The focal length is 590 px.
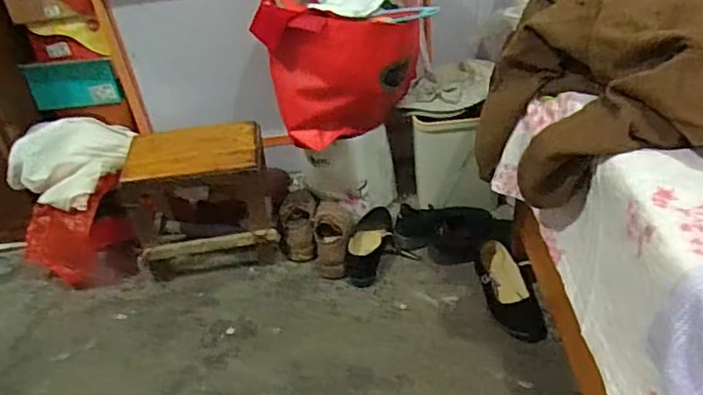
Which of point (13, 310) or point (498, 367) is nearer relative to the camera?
point (498, 367)

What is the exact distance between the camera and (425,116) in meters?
1.342

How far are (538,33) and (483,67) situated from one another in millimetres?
403

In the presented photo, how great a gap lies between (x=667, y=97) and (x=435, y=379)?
658 millimetres

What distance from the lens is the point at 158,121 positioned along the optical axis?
1.524 m

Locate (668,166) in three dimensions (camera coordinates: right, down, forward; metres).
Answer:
(0.426, -0.042, 0.773)

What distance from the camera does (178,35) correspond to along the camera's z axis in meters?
1.395

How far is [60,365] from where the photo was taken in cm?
119.5

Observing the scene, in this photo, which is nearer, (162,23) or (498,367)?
(498,367)

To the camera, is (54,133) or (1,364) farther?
(54,133)

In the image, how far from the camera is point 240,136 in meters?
1.306

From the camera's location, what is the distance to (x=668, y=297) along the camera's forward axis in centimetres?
65.0

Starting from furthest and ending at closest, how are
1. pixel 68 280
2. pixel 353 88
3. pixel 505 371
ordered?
1. pixel 68 280
2. pixel 353 88
3. pixel 505 371

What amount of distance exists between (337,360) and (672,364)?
2.179ft

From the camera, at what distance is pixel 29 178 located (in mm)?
1328

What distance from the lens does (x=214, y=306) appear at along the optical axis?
50.55 inches

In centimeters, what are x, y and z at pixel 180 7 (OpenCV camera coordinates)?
(-38.9, -43.4, 134.6)

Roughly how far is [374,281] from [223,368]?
37.1cm

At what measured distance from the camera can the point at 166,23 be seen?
4.492 feet

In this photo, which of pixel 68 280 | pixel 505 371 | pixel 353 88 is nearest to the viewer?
pixel 505 371

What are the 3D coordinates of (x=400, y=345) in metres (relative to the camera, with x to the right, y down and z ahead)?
(0.101, 0.299, 1.194)

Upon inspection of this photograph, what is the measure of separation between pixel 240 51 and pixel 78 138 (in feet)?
1.428

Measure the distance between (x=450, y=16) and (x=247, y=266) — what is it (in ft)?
2.567
